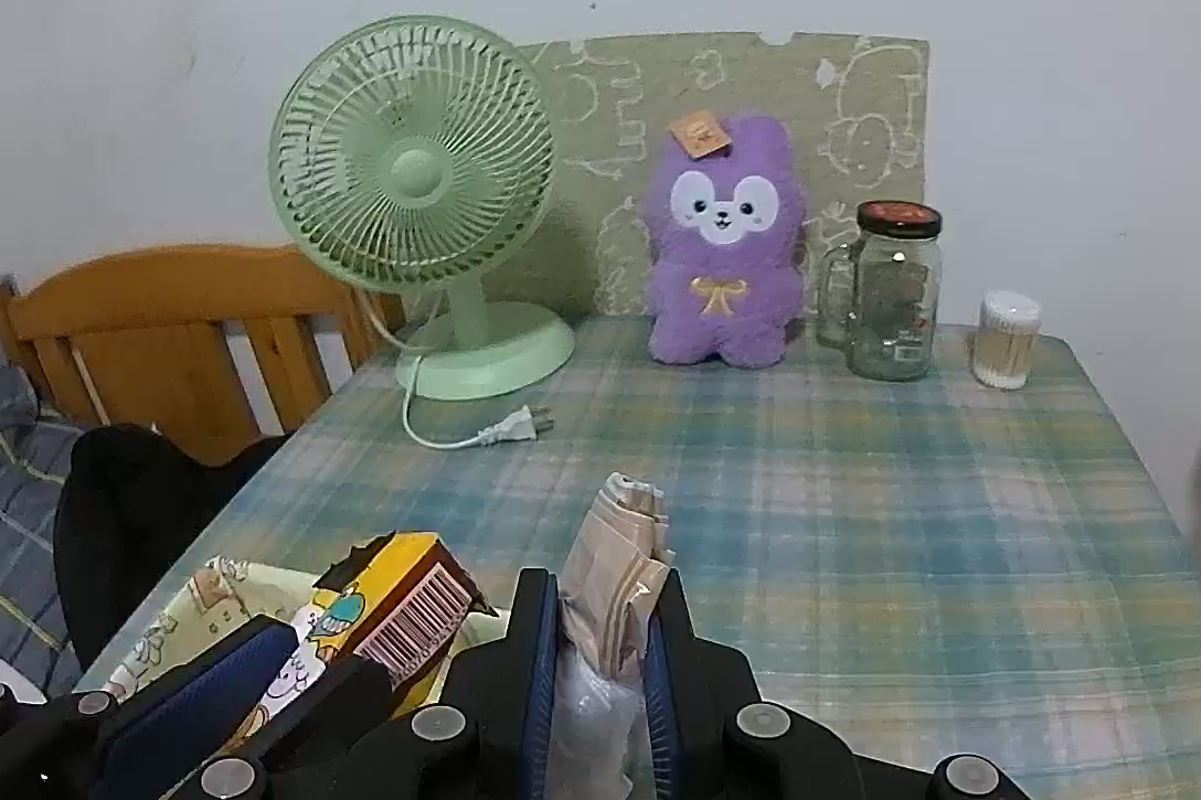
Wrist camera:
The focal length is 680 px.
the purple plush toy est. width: 5 inches
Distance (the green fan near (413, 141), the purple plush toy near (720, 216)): 10 inches
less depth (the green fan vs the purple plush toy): The green fan
